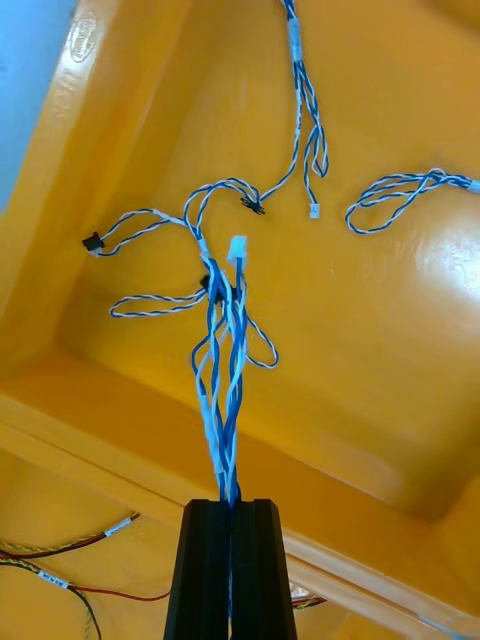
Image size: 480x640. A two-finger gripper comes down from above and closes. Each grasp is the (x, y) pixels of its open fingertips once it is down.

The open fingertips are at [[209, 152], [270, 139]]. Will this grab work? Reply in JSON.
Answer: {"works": false, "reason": "misses"}

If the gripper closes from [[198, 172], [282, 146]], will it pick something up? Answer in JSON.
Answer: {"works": false, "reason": "misses"}

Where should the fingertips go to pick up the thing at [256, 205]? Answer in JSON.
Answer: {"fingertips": [[223, 207], [278, 191]]}

